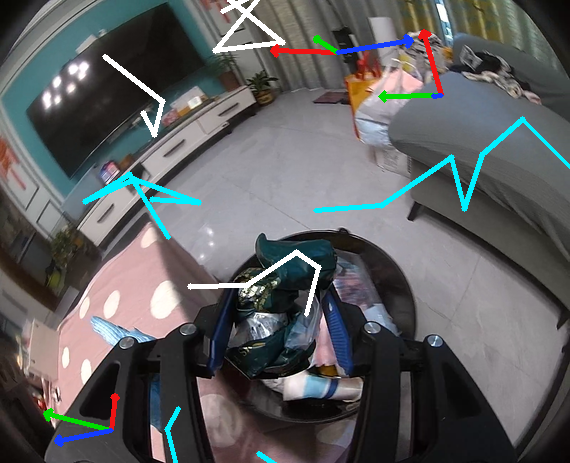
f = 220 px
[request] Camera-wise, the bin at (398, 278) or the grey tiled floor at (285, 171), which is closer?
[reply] bin
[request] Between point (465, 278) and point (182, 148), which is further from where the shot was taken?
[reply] point (182, 148)
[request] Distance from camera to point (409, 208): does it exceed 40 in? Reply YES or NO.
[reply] NO
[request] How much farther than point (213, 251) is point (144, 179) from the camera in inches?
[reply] 25.2
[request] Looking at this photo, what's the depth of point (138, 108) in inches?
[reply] 56.4
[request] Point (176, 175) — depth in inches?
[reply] 70.2
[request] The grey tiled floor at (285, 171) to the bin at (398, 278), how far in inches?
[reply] 40.4
